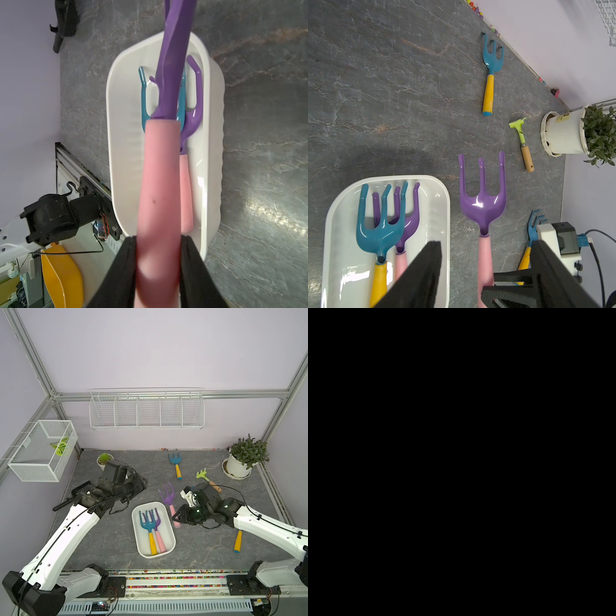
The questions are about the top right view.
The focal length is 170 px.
How far does the spot at x=485, y=75 lie from the point of view of this shot?
About 46.2 centimeters.

how far apart the storage box near x=444, y=203 and the spot at x=497, y=32
About 49.8 centimeters.

Work out how far the storage box near x=444, y=203 is from the camera's viewpoint.
About 31.6 centimeters.

How much distance separates the camera from the spot at x=355, y=262?
About 28.9 centimeters.

Please report the distance between the lens and the spot at x=422, y=164.
About 35.7 centimeters.

How much distance separates the camera from the spot at x=440, y=159?
About 37.8 centimeters.

